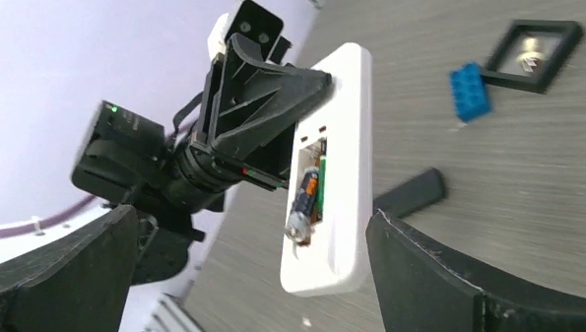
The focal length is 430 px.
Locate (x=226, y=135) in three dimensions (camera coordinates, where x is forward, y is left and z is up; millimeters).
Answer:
(244, 39, 18)

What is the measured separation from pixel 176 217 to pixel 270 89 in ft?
0.525

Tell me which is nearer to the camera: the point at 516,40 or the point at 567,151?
the point at 567,151

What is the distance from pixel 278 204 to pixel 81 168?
39.7cm

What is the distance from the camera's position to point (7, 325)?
0.226 feet

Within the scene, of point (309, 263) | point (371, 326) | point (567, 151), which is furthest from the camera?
point (371, 326)

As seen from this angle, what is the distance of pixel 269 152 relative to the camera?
0.277m

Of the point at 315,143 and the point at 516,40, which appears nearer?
the point at 315,143

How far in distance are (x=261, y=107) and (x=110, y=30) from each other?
607 millimetres

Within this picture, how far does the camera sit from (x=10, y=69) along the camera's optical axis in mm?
651

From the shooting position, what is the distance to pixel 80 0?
0.700m

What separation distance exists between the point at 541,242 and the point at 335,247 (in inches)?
10.54

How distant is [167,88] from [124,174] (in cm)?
51.1

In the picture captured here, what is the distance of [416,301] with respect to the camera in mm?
107

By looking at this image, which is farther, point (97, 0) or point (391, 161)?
point (97, 0)

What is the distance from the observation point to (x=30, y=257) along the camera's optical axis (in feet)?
0.308

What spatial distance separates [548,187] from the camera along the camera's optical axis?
385 millimetres

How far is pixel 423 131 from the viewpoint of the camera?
52.1cm

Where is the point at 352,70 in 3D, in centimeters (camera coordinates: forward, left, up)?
(22.1, -3.0, 4.9)

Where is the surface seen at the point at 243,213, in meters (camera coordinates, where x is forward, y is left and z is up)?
(0.751, 0.089, -0.084)

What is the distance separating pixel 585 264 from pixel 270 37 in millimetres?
300

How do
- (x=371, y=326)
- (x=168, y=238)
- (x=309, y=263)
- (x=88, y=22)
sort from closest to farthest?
(x=309, y=263) < (x=168, y=238) < (x=371, y=326) < (x=88, y=22)

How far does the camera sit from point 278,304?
1.881 ft
